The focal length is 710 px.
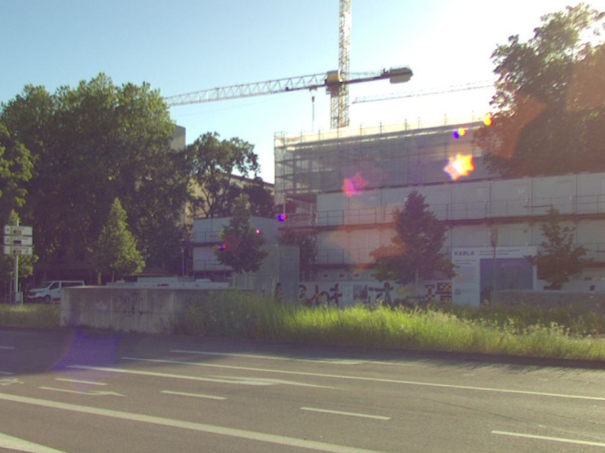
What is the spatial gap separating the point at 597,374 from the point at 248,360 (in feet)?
17.1

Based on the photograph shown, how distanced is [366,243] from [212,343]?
39.4 m

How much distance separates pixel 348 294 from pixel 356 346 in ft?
129

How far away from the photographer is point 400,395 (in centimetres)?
884

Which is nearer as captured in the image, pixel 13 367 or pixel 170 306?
pixel 13 367

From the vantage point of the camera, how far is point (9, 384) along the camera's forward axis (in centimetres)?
926

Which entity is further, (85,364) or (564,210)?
(564,210)

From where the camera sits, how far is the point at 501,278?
158 ft

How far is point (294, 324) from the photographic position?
48.5 ft

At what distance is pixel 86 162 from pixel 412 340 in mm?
63937

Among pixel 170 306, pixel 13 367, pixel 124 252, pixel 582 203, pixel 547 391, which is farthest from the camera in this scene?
pixel 582 203

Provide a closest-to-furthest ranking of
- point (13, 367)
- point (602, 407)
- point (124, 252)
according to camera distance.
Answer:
point (602, 407)
point (13, 367)
point (124, 252)

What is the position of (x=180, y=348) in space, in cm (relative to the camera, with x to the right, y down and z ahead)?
(-250, 245, 1438)

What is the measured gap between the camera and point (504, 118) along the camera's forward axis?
213 ft

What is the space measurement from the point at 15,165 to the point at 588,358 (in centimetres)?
6831

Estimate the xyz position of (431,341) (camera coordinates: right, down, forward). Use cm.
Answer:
(223, 202, 1331)

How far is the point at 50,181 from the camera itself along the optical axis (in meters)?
66.9

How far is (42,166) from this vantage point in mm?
75784

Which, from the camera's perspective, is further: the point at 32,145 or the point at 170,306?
the point at 32,145

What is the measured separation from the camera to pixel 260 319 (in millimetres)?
15077

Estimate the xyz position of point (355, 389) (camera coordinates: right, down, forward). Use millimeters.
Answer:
(649, 2037, 9330)

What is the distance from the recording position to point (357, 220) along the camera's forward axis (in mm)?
54468

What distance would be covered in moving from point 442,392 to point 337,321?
17.3ft
